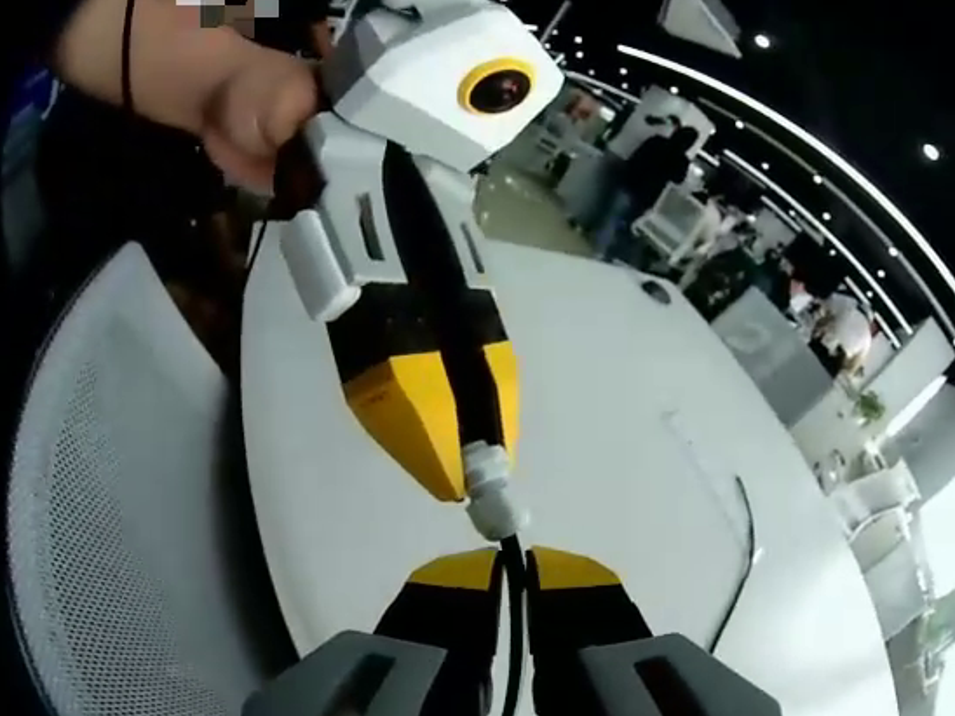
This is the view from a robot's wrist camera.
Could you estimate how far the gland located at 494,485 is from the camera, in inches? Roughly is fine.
4

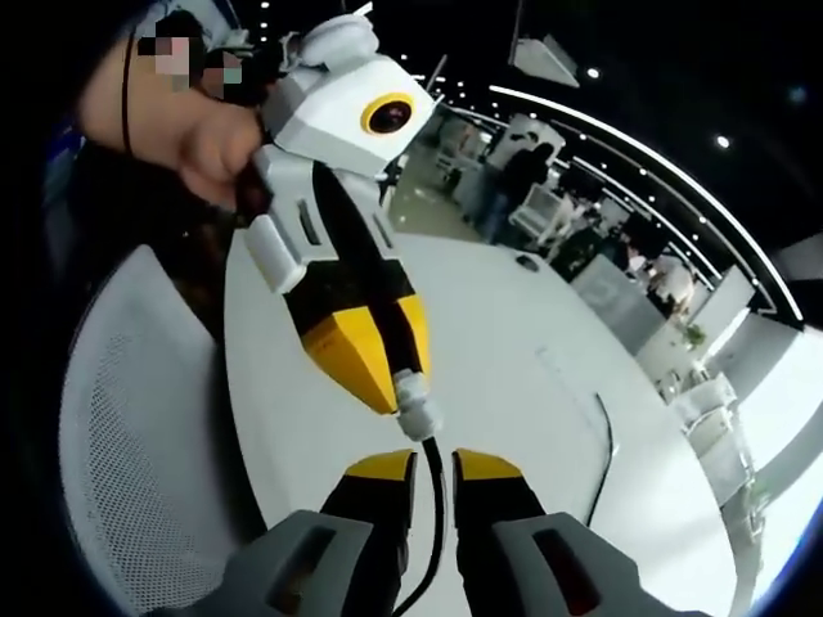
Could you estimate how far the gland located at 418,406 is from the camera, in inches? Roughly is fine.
4

